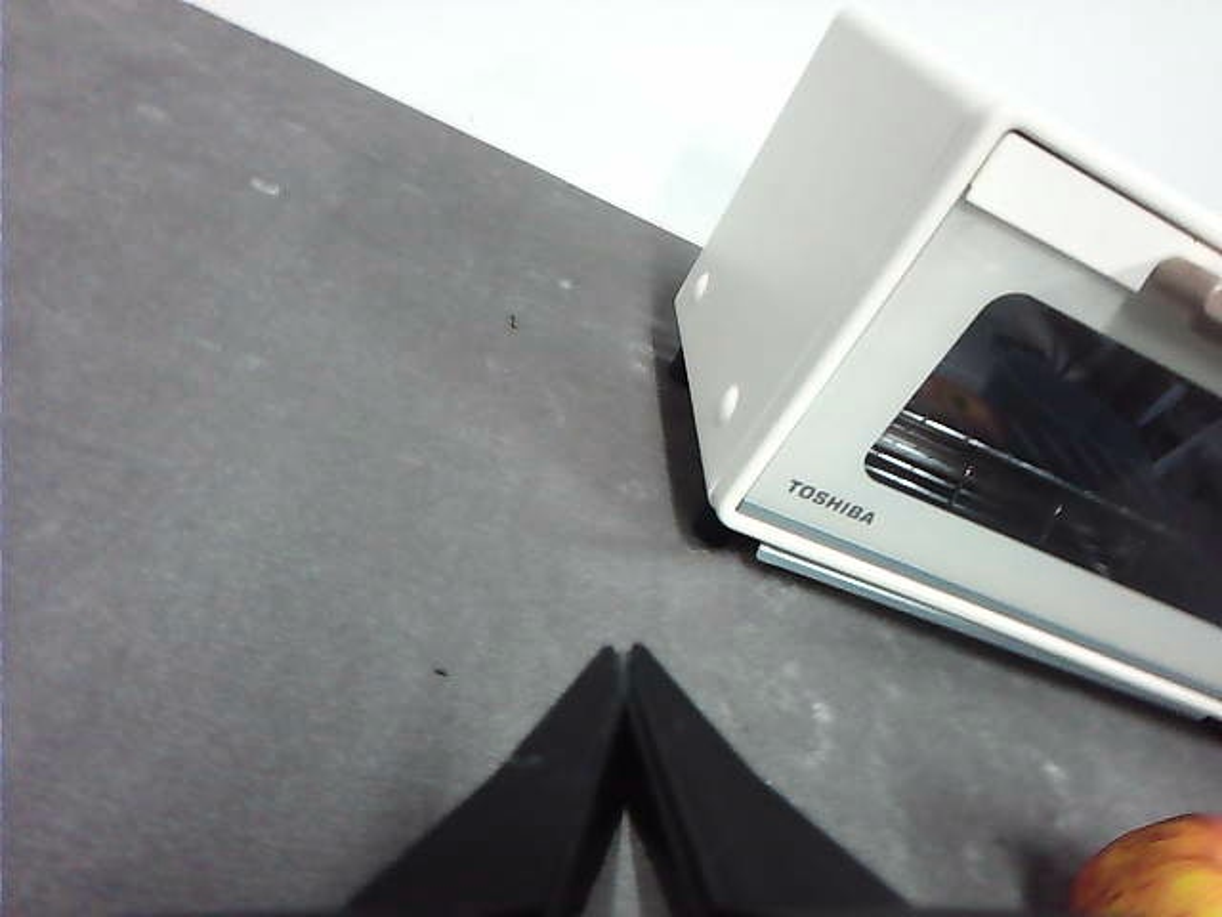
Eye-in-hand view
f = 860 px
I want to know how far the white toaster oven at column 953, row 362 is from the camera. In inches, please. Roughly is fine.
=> 13 inches or so.
